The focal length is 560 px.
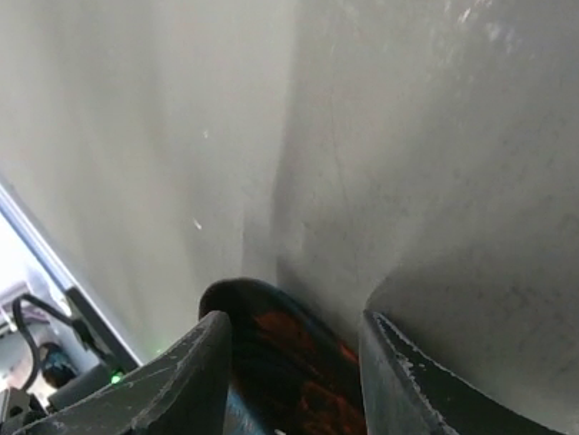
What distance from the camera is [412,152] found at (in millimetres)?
106

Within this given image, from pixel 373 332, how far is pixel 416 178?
37 mm

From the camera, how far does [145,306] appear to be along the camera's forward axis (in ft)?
1.120

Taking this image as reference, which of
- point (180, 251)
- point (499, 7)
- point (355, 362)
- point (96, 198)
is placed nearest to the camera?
point (499, 7)

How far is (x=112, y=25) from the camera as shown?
178 millimetres

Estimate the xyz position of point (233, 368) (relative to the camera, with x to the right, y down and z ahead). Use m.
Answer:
(-0.016, 0.043, 0.158)

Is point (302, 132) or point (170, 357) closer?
point (170, 357)

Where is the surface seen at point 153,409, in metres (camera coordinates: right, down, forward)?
(-0.020, 0.028, 0.082)

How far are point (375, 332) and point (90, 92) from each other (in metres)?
0.159

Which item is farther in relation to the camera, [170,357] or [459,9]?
[170,357]

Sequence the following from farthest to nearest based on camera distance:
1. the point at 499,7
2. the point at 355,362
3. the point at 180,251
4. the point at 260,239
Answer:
the point at 180,251 → the point at 260,239 → the point at 355,362 → the point at 499,7

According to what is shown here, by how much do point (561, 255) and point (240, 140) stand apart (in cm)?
8.9

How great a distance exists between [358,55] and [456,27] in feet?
0.075

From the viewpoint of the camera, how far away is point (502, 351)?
11.3 cm

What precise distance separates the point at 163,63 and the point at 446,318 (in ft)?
0.350

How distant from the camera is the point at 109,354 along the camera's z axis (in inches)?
18.68

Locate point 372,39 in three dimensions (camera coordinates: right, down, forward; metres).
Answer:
(0.015, -0.031, 0.100)

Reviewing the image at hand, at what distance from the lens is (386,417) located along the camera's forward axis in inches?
3.99

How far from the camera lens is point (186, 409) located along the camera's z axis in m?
0.089

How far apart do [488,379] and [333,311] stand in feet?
0.166

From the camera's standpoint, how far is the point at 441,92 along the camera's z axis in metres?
0.094

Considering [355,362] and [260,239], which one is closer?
[355,362]

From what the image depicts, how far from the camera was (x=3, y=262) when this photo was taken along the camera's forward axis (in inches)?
29.45
